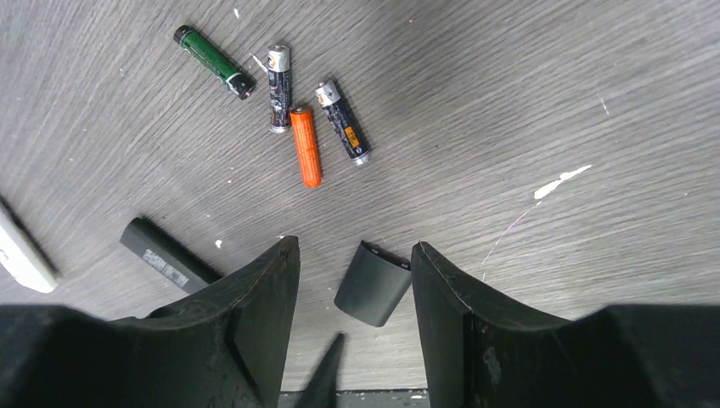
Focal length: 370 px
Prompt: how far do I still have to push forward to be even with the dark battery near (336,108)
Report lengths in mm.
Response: 60 mm.

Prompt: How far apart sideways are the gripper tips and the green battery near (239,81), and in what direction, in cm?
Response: Left 5.7 cm.

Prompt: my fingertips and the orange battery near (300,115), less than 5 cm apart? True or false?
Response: False.

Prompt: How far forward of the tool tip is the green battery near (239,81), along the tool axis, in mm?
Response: 78 mm.

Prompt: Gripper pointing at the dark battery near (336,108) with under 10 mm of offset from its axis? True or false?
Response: False.

